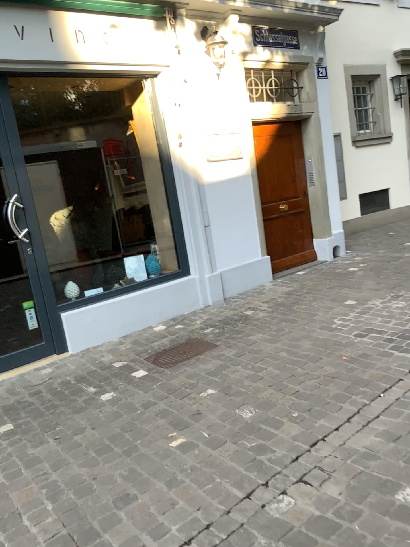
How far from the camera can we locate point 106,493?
2.03 m

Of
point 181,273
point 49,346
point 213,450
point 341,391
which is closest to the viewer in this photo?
point 213,450

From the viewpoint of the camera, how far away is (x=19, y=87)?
13.8ft

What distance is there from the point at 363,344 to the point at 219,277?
195 cm

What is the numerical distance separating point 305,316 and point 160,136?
7.86ft

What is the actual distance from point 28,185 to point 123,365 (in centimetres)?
172

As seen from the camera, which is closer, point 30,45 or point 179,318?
point 30,45

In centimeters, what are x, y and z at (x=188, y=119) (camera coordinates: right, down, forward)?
(-16, -146, 451)

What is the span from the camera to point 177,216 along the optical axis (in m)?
4.72

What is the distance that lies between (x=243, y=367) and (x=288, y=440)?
0.92 metres

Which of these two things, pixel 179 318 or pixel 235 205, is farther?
pixel 235 205

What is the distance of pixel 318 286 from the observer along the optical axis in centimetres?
462

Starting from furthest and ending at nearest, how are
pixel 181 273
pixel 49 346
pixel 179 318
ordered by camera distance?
pixel 181 273 > pixel 179 318 > pixel 49 346

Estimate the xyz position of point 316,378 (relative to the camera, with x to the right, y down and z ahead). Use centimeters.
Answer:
(68, 67, 277)

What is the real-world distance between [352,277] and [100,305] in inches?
99.9

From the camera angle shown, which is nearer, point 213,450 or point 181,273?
point 213,450

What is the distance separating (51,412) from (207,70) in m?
3.53

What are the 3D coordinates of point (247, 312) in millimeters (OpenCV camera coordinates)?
(406, 412, 4230)

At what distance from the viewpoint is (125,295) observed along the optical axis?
428cm

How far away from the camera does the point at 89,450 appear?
2369 mm

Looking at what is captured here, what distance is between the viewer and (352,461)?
1.97 metres

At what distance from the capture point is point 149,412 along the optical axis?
2.69 m

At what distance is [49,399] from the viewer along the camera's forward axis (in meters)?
3.05
